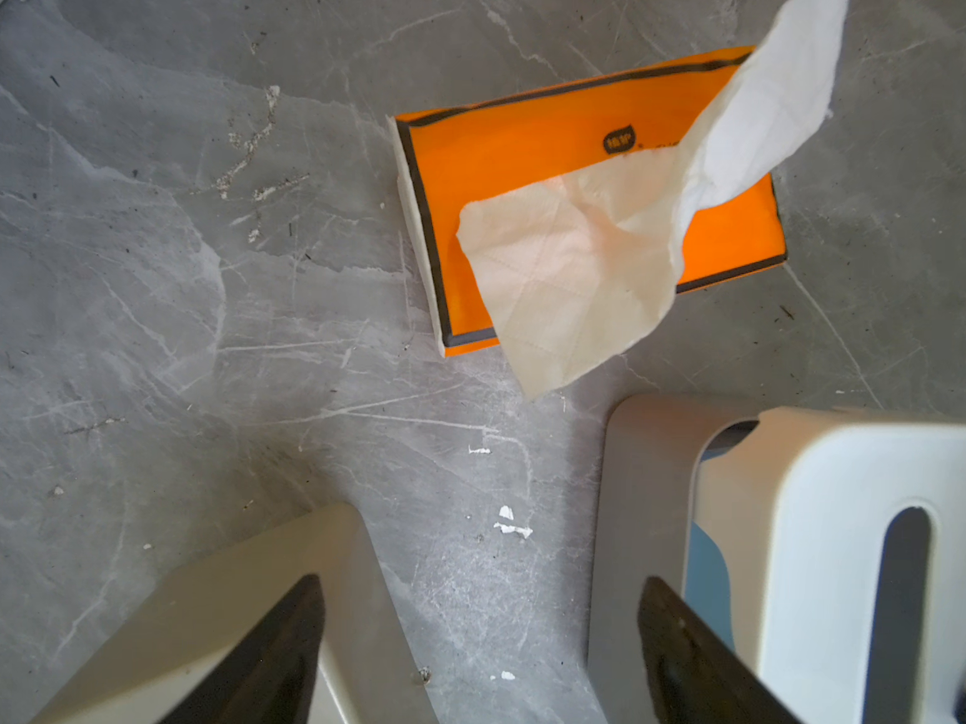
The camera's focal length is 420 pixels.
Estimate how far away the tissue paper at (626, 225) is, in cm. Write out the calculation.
Physical span ≈ 12.5 cm
Edges: (489, 313), (830, 96)
Span in the image = √((830 - 489)² + (313 - 96)²) = 404 px
Distance = focal length · physical span / span in the image = 420 · 12.5 / 404 = 13.0 cm
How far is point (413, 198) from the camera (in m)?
0.155
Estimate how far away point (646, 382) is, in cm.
25.5
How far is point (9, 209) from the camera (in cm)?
20.4
